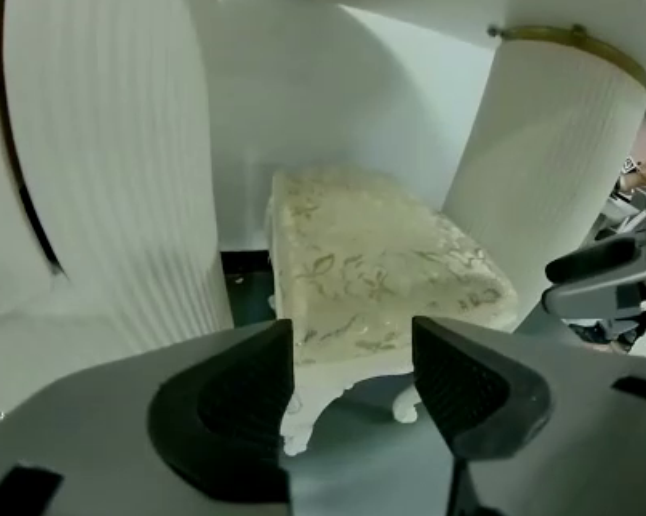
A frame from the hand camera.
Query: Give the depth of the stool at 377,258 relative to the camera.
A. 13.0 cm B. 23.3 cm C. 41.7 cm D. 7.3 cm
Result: B
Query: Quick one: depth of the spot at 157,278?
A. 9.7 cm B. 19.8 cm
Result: B
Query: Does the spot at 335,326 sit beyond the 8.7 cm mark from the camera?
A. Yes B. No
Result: A
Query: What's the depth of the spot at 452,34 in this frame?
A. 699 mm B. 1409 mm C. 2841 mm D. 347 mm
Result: D
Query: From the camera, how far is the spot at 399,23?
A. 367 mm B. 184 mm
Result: A
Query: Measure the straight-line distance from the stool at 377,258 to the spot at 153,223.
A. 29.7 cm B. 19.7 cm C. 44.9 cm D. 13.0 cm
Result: B
